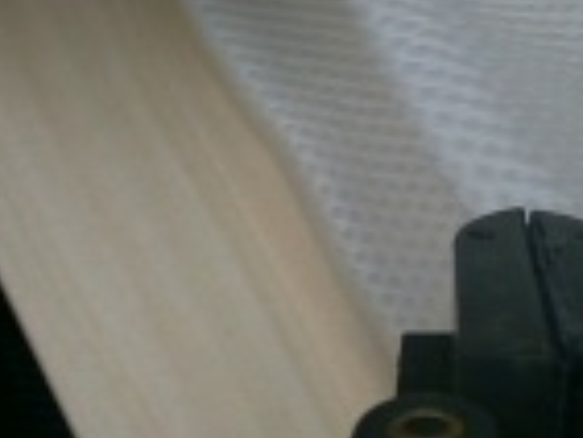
Along the camera's viewing axis, the spot at pixel (109, 179) is 19.6 cm out.
The distance from the camera to the spot at pixel (97, 390) is 18.3 cm.
The spot at pixel (361, 150) has a depth from the camera of 17.9 cm.
The picture puts the spot at pixel (403, 192) at a depth of 17.3 cm.
Depth-wise, of the spot at pixel (580, 332) and the spot at pixel (138, 357), the nearer is the spot at pixel (580, 332).
The spot at pixel (580, 307) has a depth from the camera of 7.4 cm.
distance from the spot at pixel (109, 179) to the spot at pixel (580, 307) is roughly 13.8 cm
